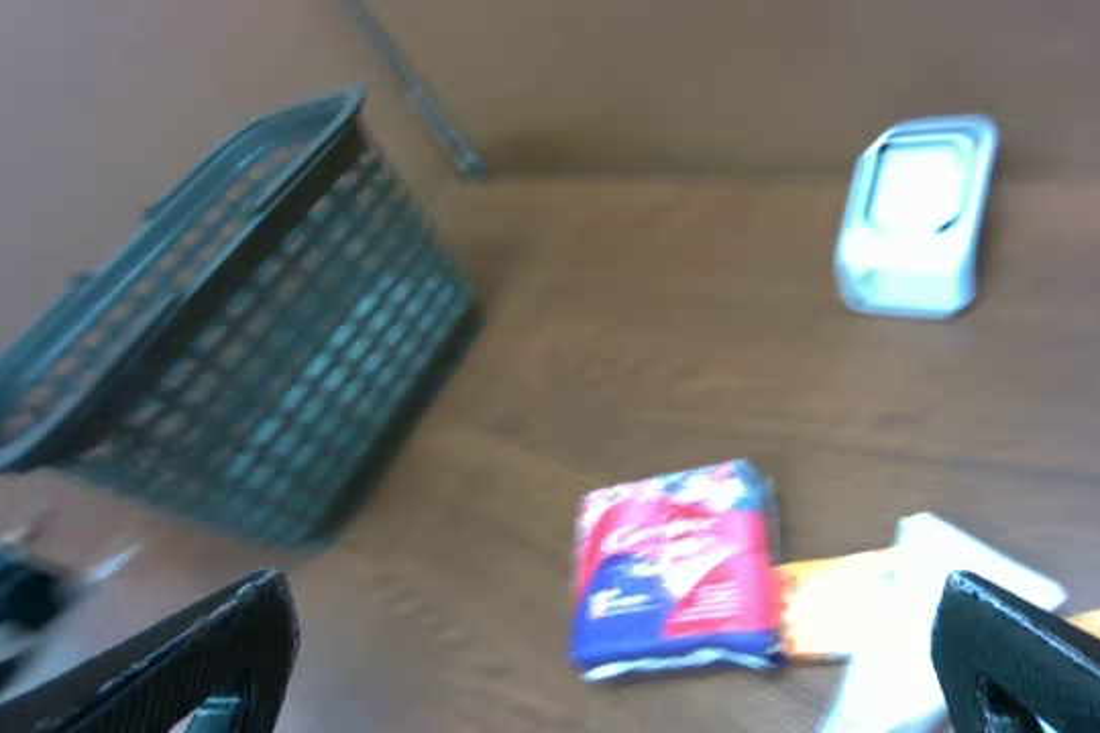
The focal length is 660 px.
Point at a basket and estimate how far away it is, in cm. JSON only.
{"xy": [225, 365], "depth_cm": 54.0}
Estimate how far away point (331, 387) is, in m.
0.62
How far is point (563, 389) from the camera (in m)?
0.65
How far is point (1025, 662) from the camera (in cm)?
7.5
